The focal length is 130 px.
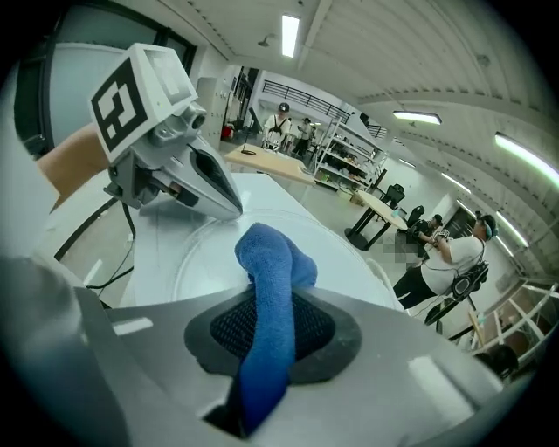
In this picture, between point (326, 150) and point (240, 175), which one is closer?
point (240, 175)

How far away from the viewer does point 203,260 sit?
0.419 feet

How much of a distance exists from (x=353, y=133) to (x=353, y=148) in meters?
0.434

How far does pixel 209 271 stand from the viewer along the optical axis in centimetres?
12.2

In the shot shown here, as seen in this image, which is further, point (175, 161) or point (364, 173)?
point (364, 173)

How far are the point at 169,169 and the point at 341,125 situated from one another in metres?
3.857

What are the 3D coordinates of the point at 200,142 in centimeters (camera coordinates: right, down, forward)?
(-9.7, -9.4, 13.5)

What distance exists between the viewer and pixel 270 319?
0.064 metres

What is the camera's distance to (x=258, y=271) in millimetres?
87

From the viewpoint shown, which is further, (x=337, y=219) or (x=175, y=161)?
(x=337, y=219)

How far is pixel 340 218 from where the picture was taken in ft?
8.622

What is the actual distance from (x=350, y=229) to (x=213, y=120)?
3686 millimetres

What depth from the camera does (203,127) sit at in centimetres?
221.5

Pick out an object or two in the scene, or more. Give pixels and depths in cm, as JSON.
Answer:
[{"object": "blue cloth", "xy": [270, 262], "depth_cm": 9.1}]

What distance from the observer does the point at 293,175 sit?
4.413 ft

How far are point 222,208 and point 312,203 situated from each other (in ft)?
8.750

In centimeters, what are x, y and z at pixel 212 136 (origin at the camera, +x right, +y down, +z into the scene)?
(-154.9, -191.2, 257.6)

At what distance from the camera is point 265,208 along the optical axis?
0.805ft
